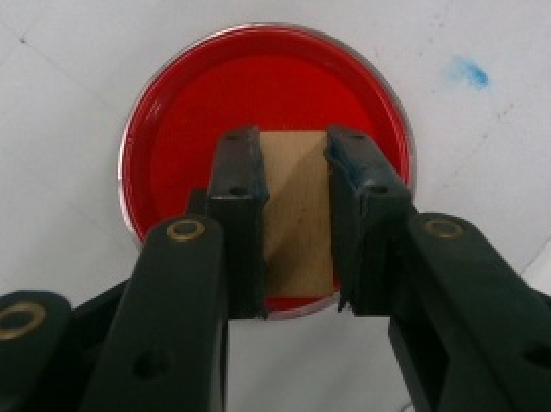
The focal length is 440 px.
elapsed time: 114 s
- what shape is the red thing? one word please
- round
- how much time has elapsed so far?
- 114 seconds have elapsed.
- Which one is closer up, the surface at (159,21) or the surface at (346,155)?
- the surface at (346,155)
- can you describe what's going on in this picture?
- a dark gripper is holding a pale wooden block between its two jaws, above a round red dish with a silvery rim. the surface underneath is whitish with some scuffs, and there's a blue smudge off to the upper right.
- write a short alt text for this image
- a black gripper holds a wooden block over a red dish on a white surface.
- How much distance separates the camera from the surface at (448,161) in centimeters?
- ~12.9 cm
